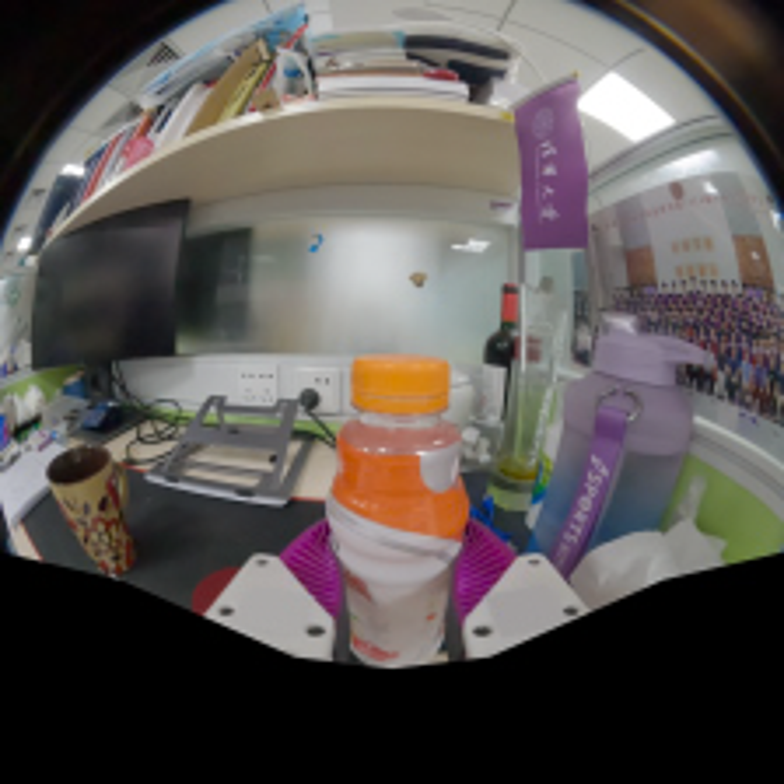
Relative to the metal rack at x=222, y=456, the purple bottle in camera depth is closer.
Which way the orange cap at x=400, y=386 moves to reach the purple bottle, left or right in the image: right.
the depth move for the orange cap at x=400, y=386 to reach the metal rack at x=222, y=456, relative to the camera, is farther
